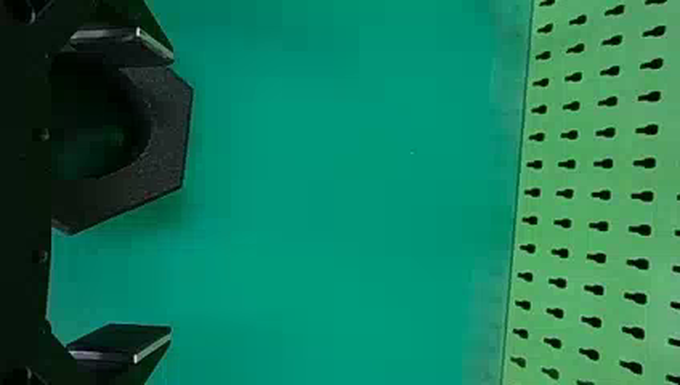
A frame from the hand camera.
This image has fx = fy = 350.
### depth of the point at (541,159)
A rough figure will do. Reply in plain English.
It's about 61 centimetres away.

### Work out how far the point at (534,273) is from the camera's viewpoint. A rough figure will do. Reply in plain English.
It's about 60 centimetres away.

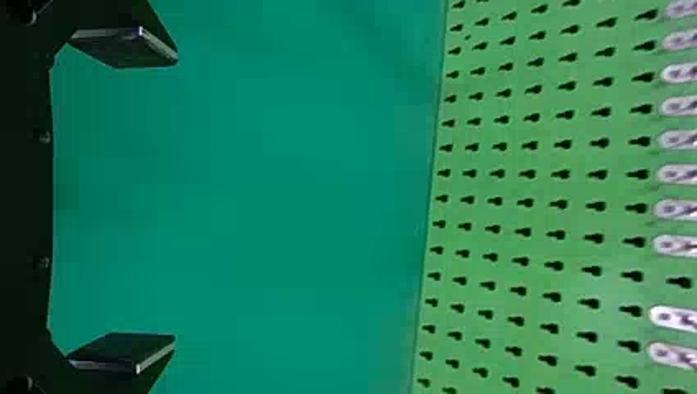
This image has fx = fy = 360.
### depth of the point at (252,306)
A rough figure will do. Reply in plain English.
It's about 39 centimetres away.

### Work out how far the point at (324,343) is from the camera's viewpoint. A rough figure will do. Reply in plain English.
It's about 48 centimetres away.

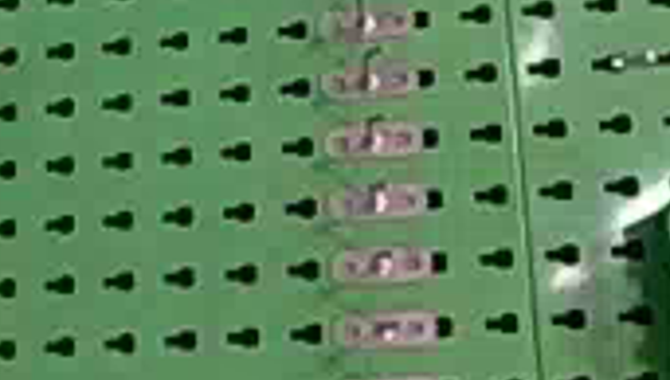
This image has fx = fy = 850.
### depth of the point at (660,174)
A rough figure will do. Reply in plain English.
It's about 66 centimetres away.

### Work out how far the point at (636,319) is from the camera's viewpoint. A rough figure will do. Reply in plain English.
It's about 66 centimetres away.

